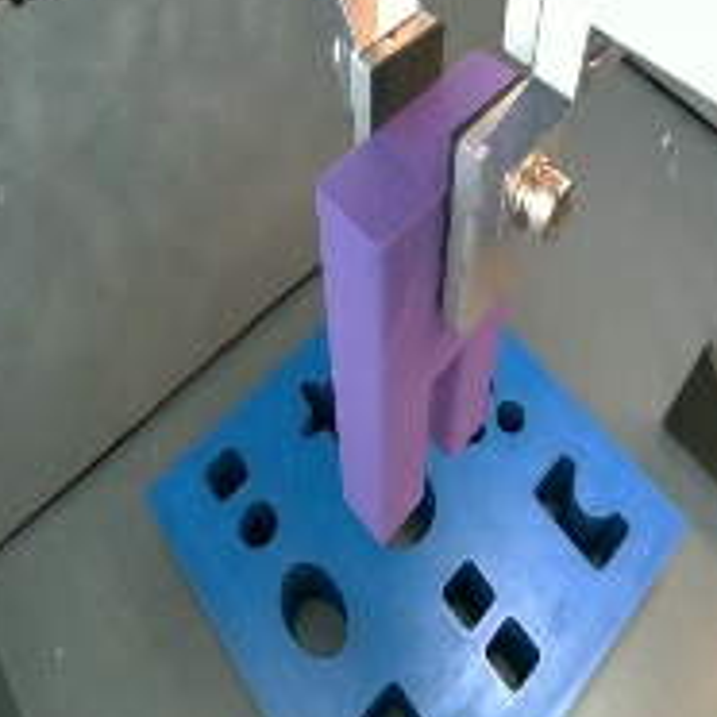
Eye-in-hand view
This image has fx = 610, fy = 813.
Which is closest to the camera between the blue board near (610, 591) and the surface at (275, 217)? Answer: blue board near (610, 591)
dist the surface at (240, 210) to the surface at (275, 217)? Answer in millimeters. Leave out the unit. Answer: 28
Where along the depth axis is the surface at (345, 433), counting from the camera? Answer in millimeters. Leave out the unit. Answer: 181
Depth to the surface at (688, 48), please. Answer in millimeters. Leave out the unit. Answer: 67
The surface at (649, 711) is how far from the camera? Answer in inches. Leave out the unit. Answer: 13.5
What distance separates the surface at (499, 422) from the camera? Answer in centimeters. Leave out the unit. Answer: 39.2
